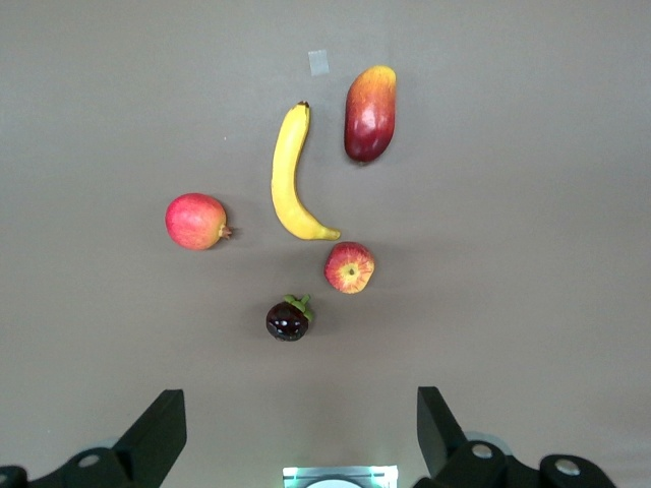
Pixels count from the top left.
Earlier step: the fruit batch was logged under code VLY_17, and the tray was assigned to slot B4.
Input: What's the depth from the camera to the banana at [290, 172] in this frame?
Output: The distance from the camera to the banana at [290, 172] is 0.521 m.
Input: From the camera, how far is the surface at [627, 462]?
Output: From the viewpoint of this photo, the surface at [627, 462] is 0.661 m away.
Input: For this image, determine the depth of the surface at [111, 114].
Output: From the viewpoint of this photo, the surface at [111, 114] is 0.537 m away.
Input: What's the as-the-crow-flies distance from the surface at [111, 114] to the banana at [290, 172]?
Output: As the crow flies, the surface at [111, 114] to the banana at [290, 172] is 0.262 m.
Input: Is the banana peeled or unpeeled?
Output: Unpeeled
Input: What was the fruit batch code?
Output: The fruit batch code was VLY_17.
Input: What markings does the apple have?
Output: The apple is red with yellow streaks spreading from one end.
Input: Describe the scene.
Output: Several fruit-like items are spread out on a plain grey surface, seen from above. Black gripper parts show at the bottom corners, with a pale, shiny device between them at the lower edge.
